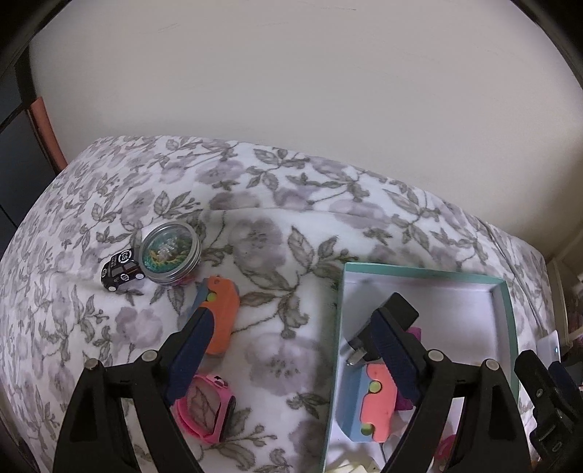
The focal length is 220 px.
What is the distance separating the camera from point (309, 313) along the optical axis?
0.200 m

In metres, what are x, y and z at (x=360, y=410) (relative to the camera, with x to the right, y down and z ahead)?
(0.054, 0.124, 0.134)

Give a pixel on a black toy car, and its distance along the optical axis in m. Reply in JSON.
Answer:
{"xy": [121, 271], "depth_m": 0.194}

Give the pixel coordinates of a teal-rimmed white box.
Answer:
(508, 312)

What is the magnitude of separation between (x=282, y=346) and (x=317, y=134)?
29.7 centimetres

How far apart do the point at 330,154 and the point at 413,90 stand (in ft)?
0.553

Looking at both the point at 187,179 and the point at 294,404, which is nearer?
the point at 294,404

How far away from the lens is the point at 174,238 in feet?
0.686

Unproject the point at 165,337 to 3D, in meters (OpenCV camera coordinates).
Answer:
(-0.120, 0.085, 0.180)

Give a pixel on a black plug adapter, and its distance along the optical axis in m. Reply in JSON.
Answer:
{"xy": [400, 309], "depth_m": 0.158}

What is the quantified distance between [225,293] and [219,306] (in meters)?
0.013

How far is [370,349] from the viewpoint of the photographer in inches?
5.81

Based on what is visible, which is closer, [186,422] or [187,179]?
[186,422]

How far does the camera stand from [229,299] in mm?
186

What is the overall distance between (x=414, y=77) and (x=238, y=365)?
0.389 meters

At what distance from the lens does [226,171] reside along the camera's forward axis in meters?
0.311

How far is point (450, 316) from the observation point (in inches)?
7.54

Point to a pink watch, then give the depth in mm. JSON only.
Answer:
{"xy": [204, 405], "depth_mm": 149}

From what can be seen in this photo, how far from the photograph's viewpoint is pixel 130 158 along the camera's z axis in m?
0.354

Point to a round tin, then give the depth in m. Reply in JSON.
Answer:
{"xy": [171, 252], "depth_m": 0.200}

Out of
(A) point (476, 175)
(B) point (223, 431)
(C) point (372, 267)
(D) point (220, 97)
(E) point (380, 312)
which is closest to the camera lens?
(E) point (380, 312)

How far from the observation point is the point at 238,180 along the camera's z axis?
0.981 ft

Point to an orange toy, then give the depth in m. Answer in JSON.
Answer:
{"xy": [222, 312], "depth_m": 0.179}
